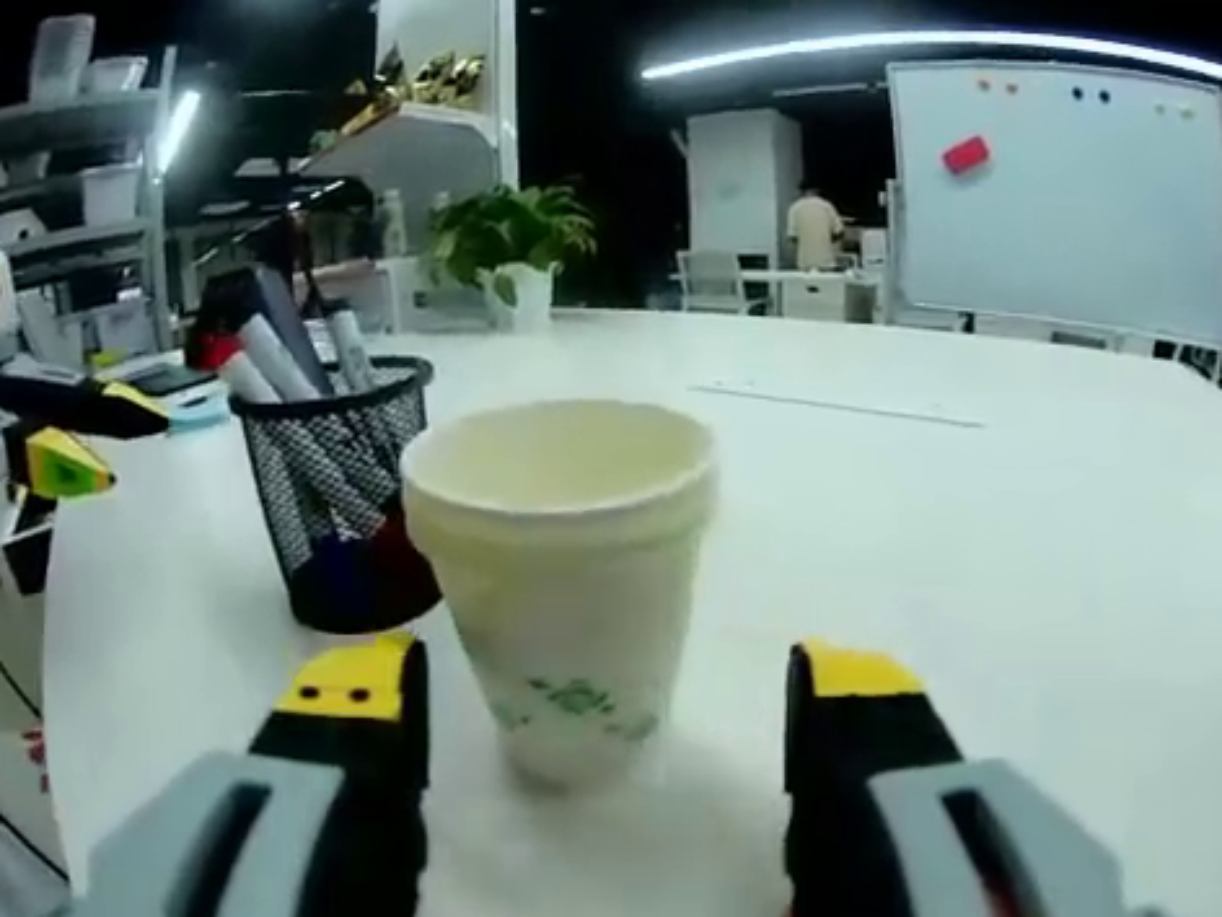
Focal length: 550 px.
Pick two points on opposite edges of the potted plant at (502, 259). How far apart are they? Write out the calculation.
Real span ≈ 32.4 cm
Opposite edges: (433, 259), (583, 259)
Span in pixels = 583 - 433 = 150 px
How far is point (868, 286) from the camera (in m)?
3.114
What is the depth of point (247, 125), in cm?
101.6
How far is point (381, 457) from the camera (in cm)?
18.6
